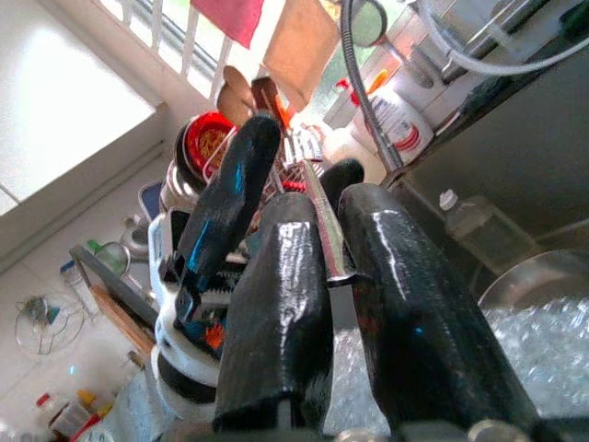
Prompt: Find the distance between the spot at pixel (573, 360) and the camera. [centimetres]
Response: I'd say 11.0 cm.

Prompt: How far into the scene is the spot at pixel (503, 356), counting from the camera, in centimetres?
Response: The camera is 6.0 cm from the spot at pixel (503, 356).

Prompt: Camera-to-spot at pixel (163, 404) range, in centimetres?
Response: The camera is 19.5 cm from the spot at pixel (163, 404).

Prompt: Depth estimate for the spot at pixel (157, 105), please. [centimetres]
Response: About 123.4 cm from the camera.

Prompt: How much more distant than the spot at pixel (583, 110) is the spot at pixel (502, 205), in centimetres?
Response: That's about 13.7 cm.

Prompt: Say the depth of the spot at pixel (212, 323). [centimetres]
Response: Somewhere near 16.8 cm.

